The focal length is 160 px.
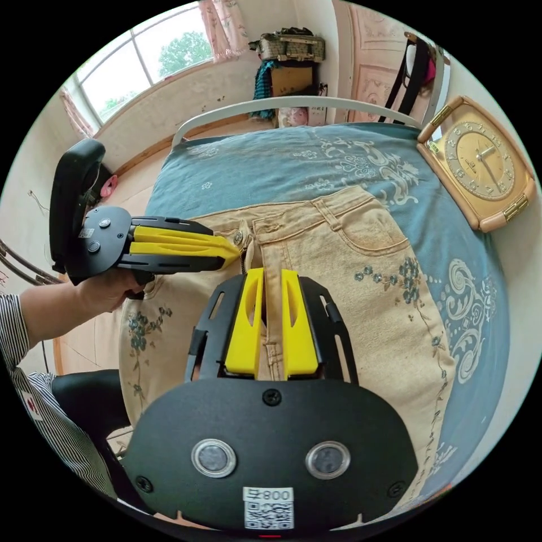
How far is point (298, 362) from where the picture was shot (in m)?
0.062

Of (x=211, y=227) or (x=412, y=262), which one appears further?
(x=211, y=227)

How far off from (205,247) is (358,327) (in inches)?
8.41

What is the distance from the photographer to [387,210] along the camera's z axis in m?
0.252

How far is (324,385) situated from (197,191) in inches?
15.76

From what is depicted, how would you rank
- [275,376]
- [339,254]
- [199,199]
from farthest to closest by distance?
[199,199] → [339,254] → [275,376]

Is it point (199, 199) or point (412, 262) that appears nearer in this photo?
point (412, 262)

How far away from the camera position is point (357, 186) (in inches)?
10.09

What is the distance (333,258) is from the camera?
21.6 centimetres

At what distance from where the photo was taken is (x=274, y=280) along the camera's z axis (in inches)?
8.37

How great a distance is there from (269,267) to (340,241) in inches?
4.41

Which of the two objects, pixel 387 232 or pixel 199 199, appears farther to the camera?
pixel 199 199

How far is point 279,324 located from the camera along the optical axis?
0.633ft

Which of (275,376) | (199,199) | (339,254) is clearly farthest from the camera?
(199,199)

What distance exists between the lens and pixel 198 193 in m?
0.306

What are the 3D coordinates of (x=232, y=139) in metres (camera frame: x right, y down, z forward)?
(-0.132, -0.432, 0.379)

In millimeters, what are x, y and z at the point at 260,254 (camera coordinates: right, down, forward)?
(-20, -33, 230)

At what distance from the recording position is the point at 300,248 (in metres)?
0.227

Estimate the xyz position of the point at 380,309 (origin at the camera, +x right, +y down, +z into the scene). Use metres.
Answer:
(0.144, 0.044, 0.184)

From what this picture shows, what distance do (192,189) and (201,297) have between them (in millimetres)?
276

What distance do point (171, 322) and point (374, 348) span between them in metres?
0.286

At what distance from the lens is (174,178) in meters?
0.339

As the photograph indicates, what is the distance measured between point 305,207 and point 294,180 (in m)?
0.091
